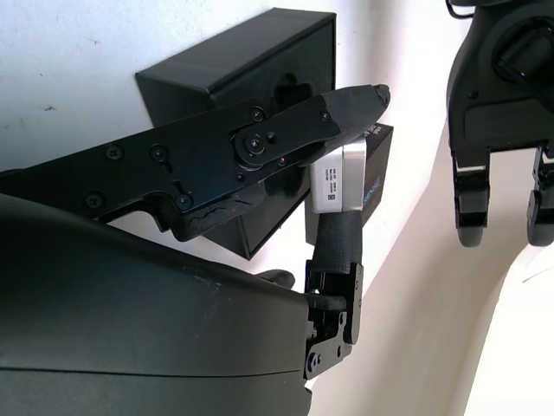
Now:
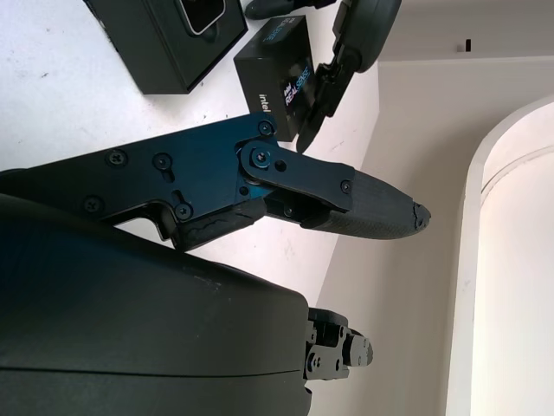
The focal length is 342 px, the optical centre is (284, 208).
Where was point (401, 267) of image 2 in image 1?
[419, 358]
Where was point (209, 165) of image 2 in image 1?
moved
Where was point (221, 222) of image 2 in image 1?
on the gripper
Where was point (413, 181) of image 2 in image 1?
[452, 264]
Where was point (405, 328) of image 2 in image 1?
out of view
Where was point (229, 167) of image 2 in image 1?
moved
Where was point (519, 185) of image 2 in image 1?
out of view
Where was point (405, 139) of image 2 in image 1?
[452, 216]
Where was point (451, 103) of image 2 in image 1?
[509, 188]
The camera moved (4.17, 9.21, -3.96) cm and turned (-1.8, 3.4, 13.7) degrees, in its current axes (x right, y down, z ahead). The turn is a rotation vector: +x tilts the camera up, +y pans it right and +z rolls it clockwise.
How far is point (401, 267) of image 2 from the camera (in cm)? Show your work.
Same point in image 1: (419, 358)
Lens distortion: small
With the camera's turn undone = (419, 358) rotated by (1.8, -3.4, -13.7) degrees = (424, 310)
Disparity in y = 310 − 267 = 43 px
Pixels from centre = 310 − 208 = 102 px
Depth = (focal length × move down − pixels from centre × move ahead) ÷ disparity = (342 × 9.21 − 102 × (-3.96)) ÷ 43 = (3149.82 − (-403.92)) ÷ 43 = 3553.74 ÷ 43 = 82.6 cm
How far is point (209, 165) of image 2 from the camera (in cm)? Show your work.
Same point in image 1: it moved, so can't triangulate
Depth by eye ≈ 8.3 cm
